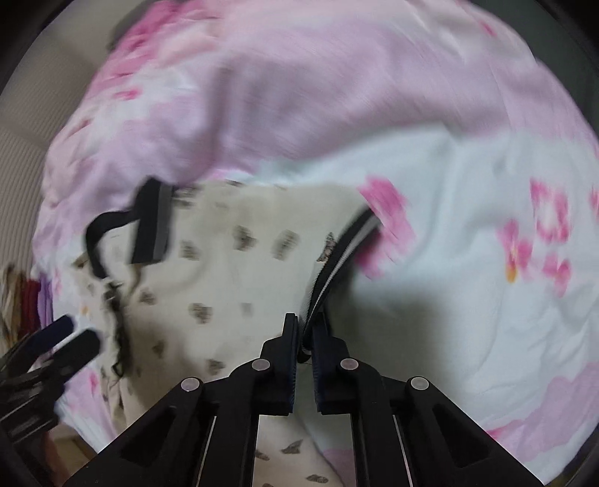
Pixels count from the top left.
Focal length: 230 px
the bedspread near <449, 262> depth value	0.141 m
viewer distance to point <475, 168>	0.132 m
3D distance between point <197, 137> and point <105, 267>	0.196 m
